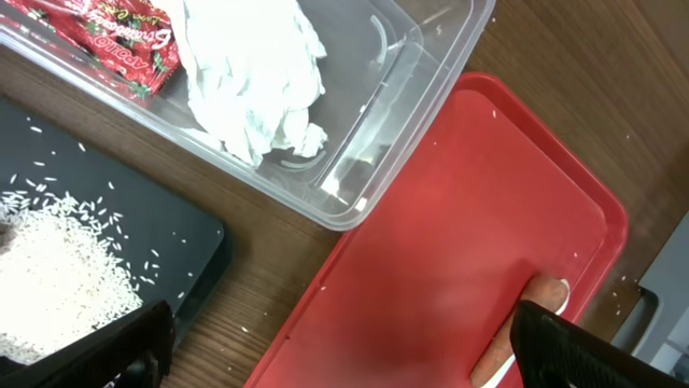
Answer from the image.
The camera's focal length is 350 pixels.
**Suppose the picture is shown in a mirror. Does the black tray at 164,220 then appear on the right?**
yes

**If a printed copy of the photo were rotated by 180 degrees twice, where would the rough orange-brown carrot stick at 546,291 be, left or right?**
right

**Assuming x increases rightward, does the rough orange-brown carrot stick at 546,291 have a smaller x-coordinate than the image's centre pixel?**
no

